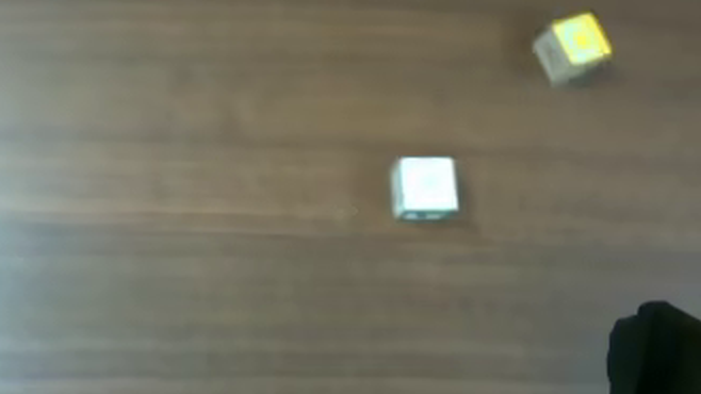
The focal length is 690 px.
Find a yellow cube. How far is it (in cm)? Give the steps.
Pixel: (574, 47)
Edges: (541, 63), (601, 30)
Apparent span = √((601 - 541)² + (63 - 30)²) = 68 px
Physical span ≈ 4.2 cm
Distance from the camera = focal length · physical span / apparent span = 690 · 4.2 / 68 = 42.6 cm
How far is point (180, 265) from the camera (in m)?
0.397
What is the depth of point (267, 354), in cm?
38.3
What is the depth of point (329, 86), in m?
0.446
